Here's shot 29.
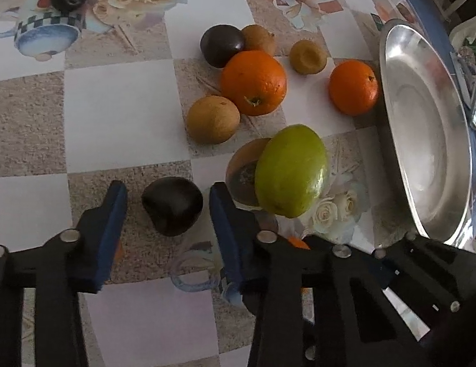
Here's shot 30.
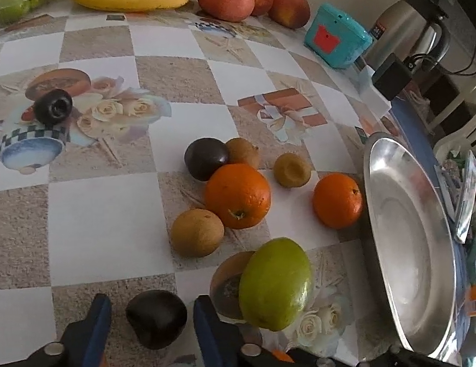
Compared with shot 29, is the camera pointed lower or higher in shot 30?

higher

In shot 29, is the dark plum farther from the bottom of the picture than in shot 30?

yes

